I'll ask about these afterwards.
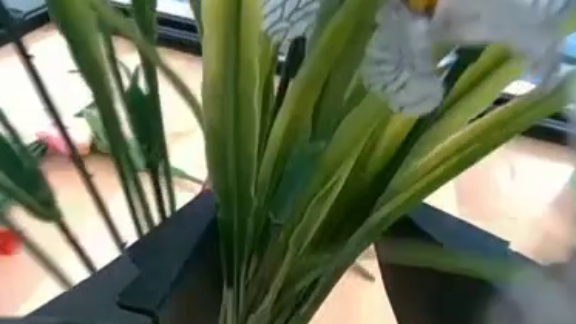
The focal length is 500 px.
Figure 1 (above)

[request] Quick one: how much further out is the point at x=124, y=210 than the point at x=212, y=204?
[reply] 30.7 cm
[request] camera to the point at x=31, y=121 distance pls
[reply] 47.2 cm
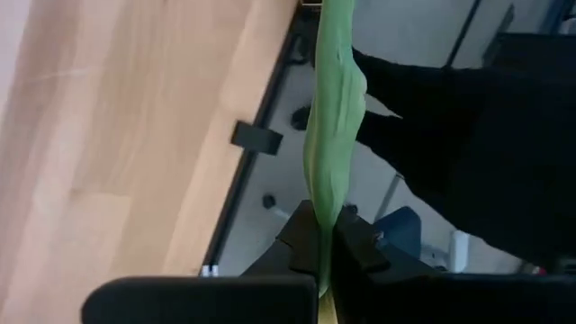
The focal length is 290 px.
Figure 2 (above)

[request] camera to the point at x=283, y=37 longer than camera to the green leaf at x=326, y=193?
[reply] yes
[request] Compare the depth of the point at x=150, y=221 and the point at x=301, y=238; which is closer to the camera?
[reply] the point at x=301, y=238
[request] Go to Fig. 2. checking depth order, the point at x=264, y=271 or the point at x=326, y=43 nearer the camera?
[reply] the point at x=264, y=271
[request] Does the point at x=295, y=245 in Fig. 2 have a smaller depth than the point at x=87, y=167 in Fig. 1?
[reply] yes
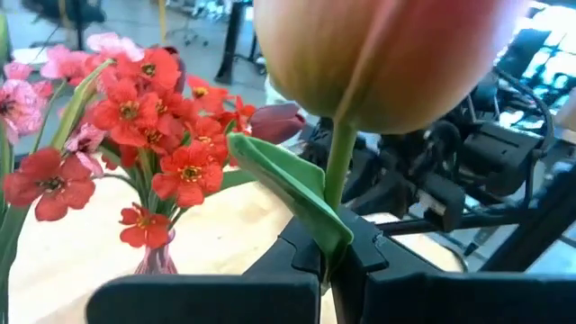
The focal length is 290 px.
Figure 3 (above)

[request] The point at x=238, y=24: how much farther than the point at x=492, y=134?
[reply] 315.5 cm
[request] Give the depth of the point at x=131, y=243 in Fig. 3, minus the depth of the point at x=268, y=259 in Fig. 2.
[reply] 13.2 cm
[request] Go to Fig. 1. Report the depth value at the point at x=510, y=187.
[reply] 54.1 cm
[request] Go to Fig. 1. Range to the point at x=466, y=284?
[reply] 7.2 cm
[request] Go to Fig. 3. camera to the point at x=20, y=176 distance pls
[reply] 14.2 cm
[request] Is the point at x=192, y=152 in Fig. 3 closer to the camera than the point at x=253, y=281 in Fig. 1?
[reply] no
